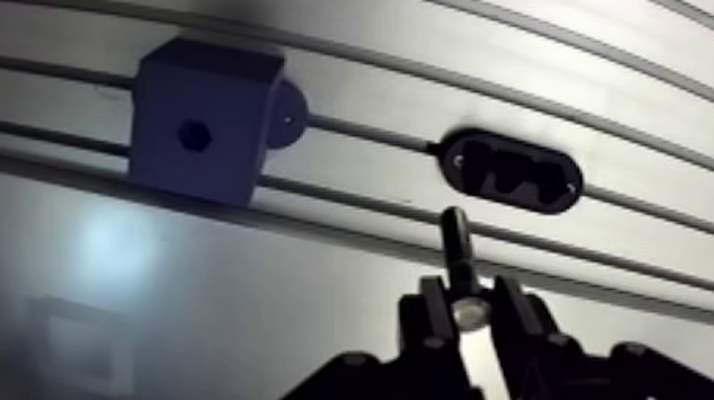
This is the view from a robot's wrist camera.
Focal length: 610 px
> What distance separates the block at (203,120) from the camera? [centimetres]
approx. 32.0 centimetres
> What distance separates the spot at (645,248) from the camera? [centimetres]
approx. 43.3 centimetres
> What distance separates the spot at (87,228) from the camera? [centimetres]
approx. 41.2 centimetres
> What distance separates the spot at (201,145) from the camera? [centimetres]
approx. 33.1 centimetres
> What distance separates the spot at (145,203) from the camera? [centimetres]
approx. 40.6 centimetres
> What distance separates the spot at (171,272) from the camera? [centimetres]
approx. 42.9 centimetres
